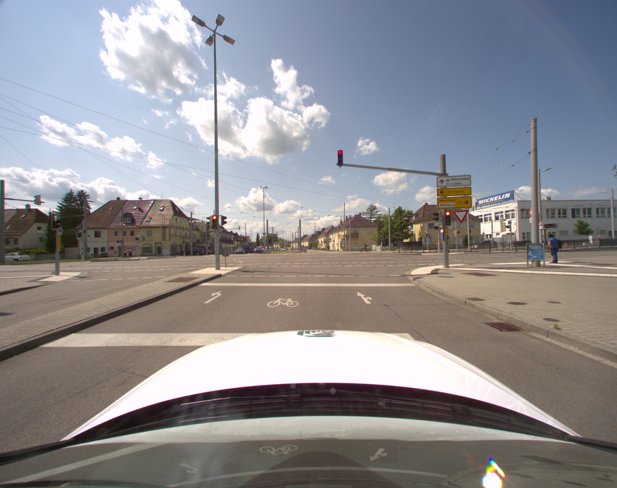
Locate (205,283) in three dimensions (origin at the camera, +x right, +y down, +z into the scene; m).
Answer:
(-4.07, 1.55, 8.79)

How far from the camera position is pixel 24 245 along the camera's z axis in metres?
47.7

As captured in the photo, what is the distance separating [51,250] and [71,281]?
176 ft

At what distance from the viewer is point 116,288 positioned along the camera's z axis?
8345mm

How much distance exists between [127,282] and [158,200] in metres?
53.0

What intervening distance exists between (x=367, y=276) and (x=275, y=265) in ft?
23.2

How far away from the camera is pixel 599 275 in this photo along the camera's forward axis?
8.46m

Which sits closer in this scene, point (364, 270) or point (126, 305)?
point (126, 305)

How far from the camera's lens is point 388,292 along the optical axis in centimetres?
736

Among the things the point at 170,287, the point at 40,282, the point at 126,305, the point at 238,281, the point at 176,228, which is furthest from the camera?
the point at 176,228

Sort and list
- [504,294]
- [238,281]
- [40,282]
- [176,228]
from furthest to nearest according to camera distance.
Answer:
1. [176,228]
2. [40,282]
3. [238,281]
4. [504,294]

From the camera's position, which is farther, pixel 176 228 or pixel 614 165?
pixel 176 228

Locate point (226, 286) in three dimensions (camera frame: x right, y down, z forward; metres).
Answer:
(-3.15, 1.55, 8.38)

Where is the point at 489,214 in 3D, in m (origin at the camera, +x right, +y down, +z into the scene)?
(44.68, -7.07, 58.31)

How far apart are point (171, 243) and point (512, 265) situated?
55.8 metres

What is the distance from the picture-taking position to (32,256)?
117 feet

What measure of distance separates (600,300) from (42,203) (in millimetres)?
34568

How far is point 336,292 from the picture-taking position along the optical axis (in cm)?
724

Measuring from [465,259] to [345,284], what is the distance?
14.4 m

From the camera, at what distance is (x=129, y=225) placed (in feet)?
159

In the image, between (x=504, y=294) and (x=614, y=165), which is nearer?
(x=504, y=294)

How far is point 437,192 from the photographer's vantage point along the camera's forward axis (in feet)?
41.9

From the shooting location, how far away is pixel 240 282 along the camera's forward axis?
900cm
